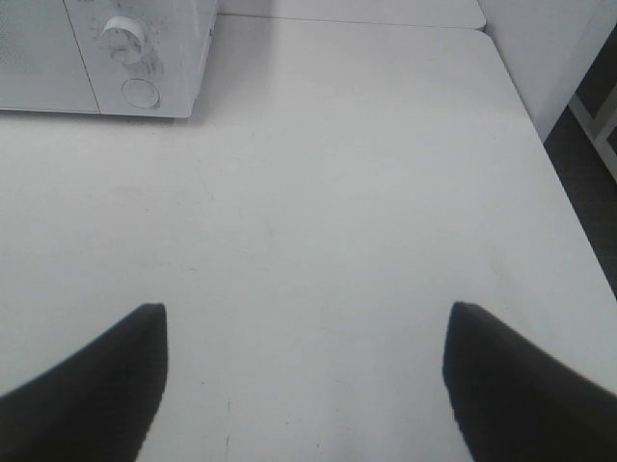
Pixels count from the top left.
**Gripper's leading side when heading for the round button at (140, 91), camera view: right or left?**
left

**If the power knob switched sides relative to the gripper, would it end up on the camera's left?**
no

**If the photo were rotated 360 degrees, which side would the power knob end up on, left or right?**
left

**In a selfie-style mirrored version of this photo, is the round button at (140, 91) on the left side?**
no

